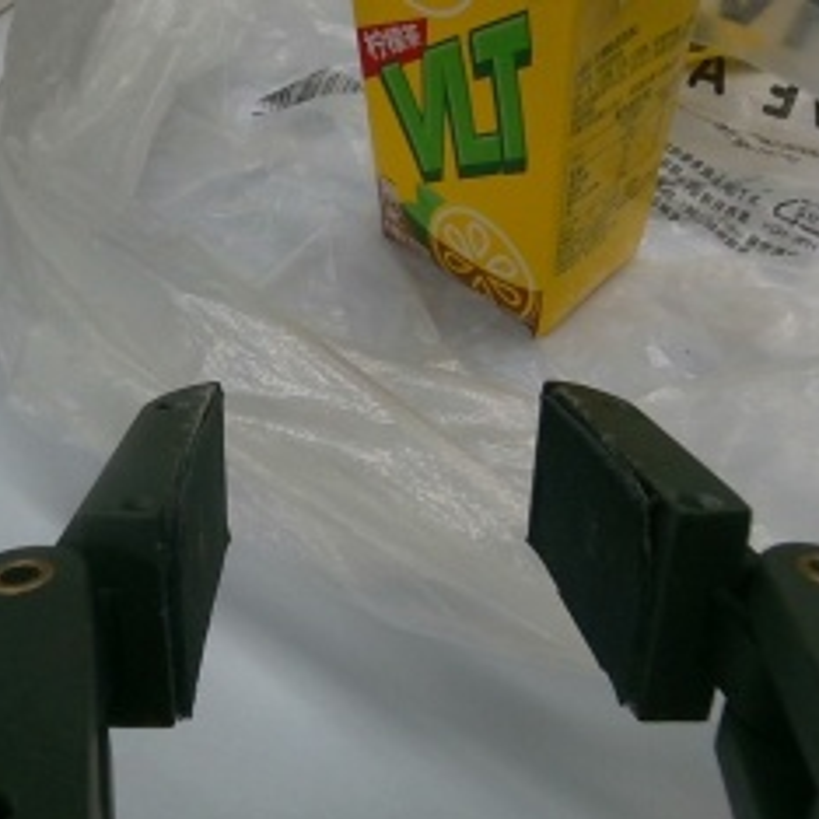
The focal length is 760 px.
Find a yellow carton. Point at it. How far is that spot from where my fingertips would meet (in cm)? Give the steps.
Where the fingertips would meet: pixel (398, 463), depth ≈ 11.2 cm
Yellow carton: pixel (516, 85), depth ≈ 15.3 cm
Ahead = object depth - fingertip depth = 15.3 - 11.2 = 4.1 cm
Right of the fingertips ≈ 2.7 cm
Down from the fingertips ≈ -7.4 cm
Straight-line distance = sqrt(ahead^2 + right^2 + down^2) = sqrt(4.1^2 + 2.7^2 + (-7.4)^2) = 8.9 cm
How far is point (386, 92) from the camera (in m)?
0.188
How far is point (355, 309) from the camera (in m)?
0.216
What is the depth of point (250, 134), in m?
0.268
